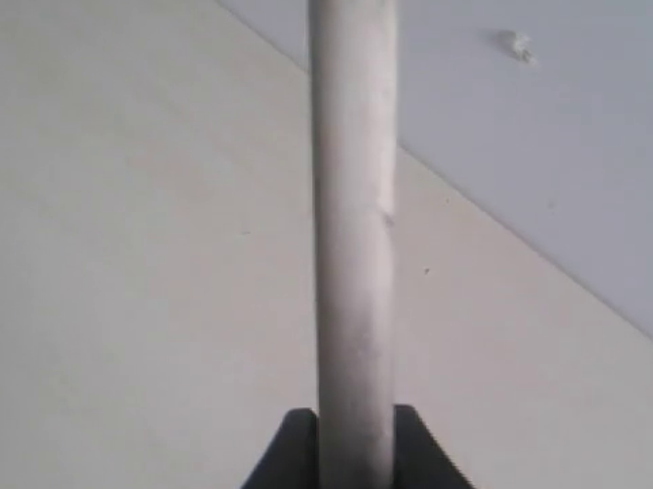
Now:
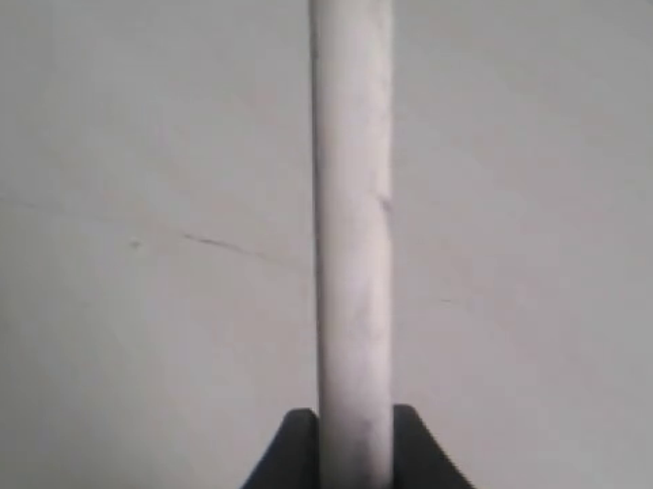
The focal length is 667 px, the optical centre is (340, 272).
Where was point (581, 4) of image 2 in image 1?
[210, 46]
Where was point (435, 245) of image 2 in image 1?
[27, 354]
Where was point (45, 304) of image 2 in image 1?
out of view
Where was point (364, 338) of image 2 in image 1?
moved
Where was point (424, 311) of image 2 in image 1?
[9, 426]
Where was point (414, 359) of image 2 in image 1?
out of view
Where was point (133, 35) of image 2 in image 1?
out of view
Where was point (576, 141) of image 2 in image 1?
[180, 217]
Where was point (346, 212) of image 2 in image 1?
moved
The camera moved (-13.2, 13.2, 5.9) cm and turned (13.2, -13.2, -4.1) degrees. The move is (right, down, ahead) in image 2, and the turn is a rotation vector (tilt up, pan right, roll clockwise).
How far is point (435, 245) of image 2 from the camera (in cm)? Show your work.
Match in image 1: (27, 354)
Lens distortion: small
Corrected for the turn = (27, 354) rotated by (-13.2, 13.2, 4.1) degrees = (178, 488)
Parallax in x = 178 − 435 = -257 px
Pixels from centre = 178 − 340 = -162 px
Depth = (focal length × move right − pixels from centre × move ahead) / parallax = (667 × (-13.2) − (-162) × 5.9) / (-257) = (-8804.4 − (-955.8)) / (-257) = -7848.6 / (-257) = 30.5 cm
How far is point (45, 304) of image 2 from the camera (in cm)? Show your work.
Match in image 1: out of view, so can't triangulate
Depth by eye ≈ 26.7 cm
